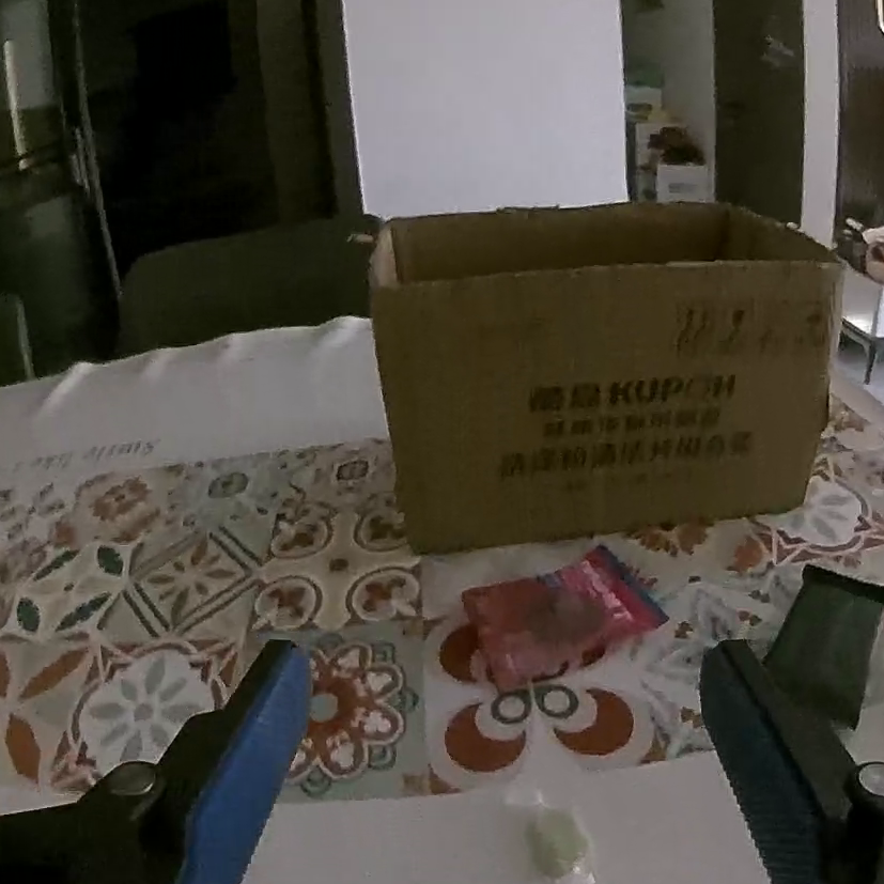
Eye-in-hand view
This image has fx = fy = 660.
**Panning which way, left or right, would be a mistake if you want the cardboard box at (x=605, y=367) centred in the shot?**
left

**Should I tell someone to clear more table space for the cardboard box at (x=605, y=367) than for the red snack pouch?**
yes

**If the cardboard box at (x=605, y=367) and the red snack pouch were each laid flat in a case, which would need the shorter case, the cardboard box at (x=605, y=367) or the red snack pouch?**
the red snack pouch

